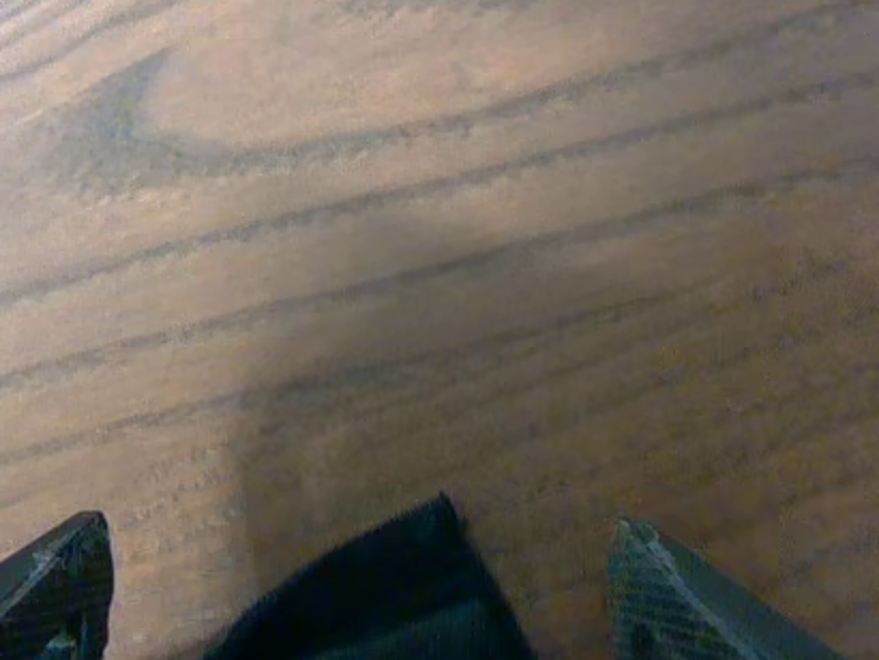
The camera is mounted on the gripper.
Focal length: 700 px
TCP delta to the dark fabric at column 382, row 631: right: 4 millimetres, down: 15 millimetres, forward: 4 millimetres
